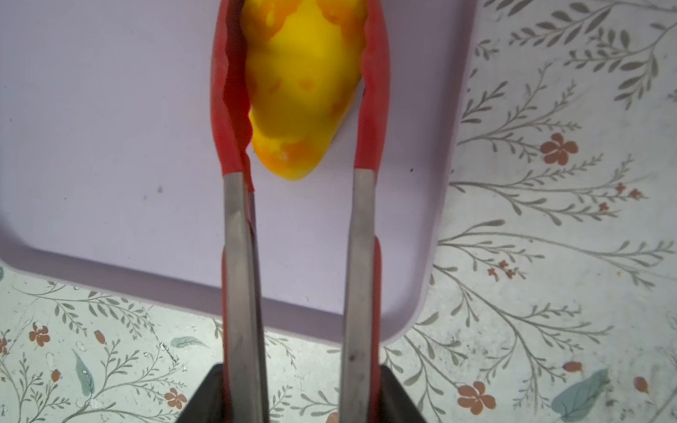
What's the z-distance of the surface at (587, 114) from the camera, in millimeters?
158
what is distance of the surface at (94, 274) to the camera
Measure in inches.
7
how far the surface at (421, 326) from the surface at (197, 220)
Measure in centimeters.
14
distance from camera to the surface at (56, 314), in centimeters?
19
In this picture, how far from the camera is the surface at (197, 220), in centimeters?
17
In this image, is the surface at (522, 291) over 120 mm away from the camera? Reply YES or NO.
YES
